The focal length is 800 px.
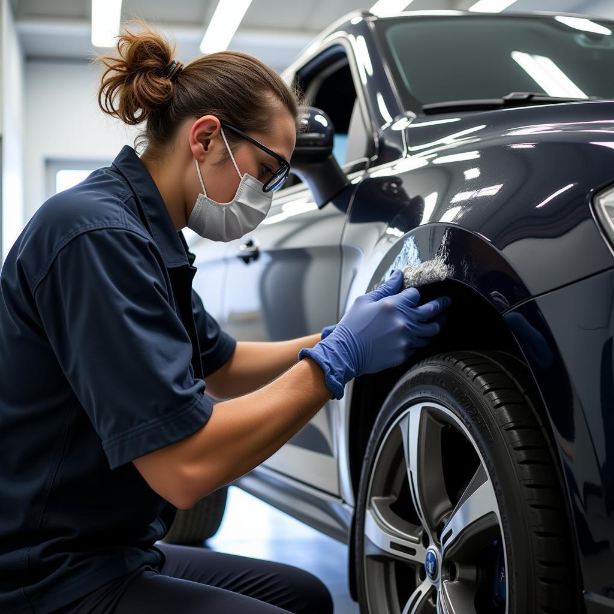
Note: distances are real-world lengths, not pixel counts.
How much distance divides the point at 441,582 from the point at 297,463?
0.81m

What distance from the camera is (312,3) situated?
32.4 feet

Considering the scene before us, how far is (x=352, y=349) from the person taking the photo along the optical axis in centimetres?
132

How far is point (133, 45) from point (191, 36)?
9.42m

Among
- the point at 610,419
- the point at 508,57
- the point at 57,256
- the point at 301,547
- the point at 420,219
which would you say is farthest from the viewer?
the point at 301,547

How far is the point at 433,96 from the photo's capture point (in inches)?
74.2

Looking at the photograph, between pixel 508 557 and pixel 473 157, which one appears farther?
pixel 473 157

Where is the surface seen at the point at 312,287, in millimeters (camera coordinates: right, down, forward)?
(12, -46, 1903)

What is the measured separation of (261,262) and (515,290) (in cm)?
126

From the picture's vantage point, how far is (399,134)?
1.74 m

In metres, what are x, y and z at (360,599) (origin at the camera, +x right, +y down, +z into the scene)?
(0.10, 0.54, 1.49)

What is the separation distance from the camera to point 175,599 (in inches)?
47.4

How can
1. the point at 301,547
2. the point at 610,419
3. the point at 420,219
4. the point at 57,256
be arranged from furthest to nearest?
the point at 301,547, the point at 420,219, the point at 57,256, the point at 610,419

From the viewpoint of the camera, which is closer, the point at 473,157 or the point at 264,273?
the point at 473,157

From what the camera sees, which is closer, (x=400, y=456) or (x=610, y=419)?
(x=610, y=419)

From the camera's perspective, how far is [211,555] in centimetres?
155

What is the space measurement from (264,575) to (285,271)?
2.68ft

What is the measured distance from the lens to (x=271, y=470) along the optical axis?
2242mm

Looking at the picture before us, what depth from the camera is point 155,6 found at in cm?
970

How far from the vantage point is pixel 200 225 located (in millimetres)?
1447

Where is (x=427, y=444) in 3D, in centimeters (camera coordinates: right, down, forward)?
(19, 22, 130)

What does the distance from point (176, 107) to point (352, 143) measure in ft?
2.56

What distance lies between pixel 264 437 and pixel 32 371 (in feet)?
1.18
